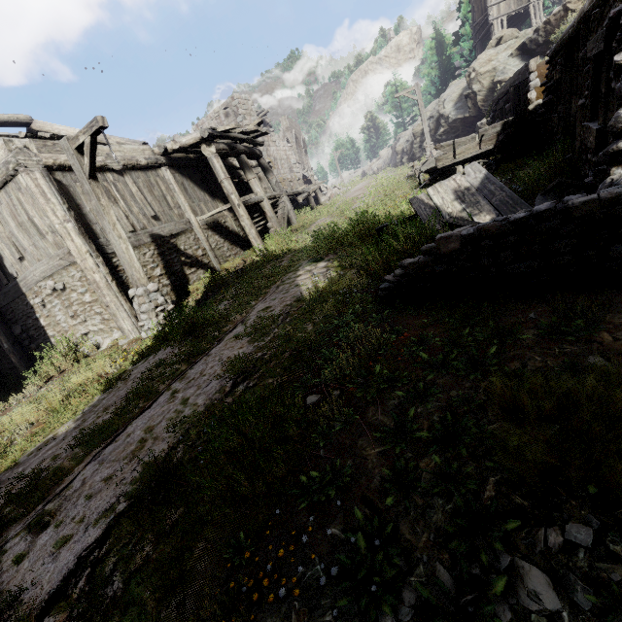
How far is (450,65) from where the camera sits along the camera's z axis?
133ft

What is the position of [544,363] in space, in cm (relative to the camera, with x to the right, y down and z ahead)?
(196, 44, 260)

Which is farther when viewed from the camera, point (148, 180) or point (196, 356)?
point (148, 180)

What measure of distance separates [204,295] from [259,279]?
2069mm

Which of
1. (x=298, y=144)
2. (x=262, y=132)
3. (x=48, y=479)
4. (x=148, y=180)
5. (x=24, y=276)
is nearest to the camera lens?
(x=48, y=479)

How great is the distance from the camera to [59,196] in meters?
7.98

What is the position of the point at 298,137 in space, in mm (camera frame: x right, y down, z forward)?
(-1479, -21127, 37875)

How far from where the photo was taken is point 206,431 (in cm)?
314

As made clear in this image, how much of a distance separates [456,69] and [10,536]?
2281 inches

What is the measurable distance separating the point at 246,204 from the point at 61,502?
434 inches

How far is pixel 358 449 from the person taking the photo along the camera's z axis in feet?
8.35

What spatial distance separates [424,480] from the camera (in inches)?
83.4

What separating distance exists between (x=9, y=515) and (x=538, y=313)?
5.98 meters

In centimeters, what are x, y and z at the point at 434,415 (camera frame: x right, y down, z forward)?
(102, 86, 256)

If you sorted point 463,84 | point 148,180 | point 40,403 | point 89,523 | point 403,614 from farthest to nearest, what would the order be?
point 463,84
point 148,180
point 40,403
point 89,523
point 403,614

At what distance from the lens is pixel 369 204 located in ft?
36.5

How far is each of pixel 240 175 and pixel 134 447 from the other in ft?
55.1

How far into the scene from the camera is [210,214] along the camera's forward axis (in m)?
12.5

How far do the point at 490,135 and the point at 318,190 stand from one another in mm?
13305

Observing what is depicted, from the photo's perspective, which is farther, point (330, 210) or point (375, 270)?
point (330, 210)

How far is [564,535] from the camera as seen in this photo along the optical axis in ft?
5.25

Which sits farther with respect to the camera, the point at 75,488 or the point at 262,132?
the point at 262,132

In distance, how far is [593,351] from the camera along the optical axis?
8.31 feet
